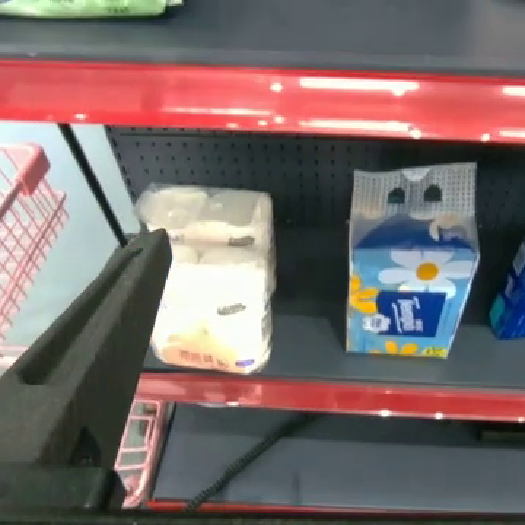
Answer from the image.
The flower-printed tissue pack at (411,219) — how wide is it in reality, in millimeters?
Around 132 mm
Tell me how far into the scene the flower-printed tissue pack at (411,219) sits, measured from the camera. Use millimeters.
Around 518 mm
